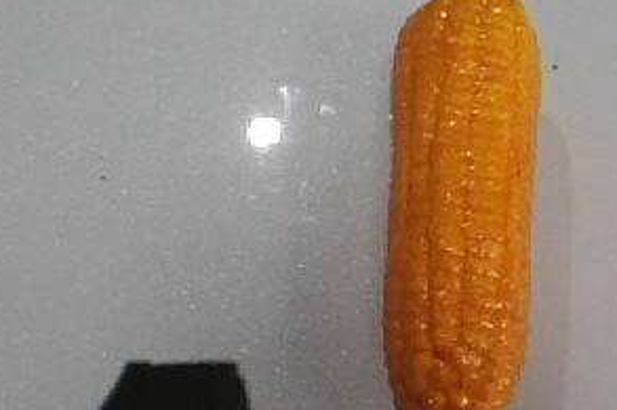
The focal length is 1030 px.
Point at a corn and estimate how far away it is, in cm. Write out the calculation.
Location: (468, 53)
Opposite edges: (389, 224), (528, 229)
Apparent size = sqrt((528 - 389)^2 + (229 - 224)^2) = 139 px
Actual size: about 3.7 cm
Depth = focal length * actual size / apparent size = 1030 * 3.7 / 139 = 27.4 cm
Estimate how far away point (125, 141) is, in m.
0.333
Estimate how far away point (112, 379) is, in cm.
29.5
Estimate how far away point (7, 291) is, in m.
0.310
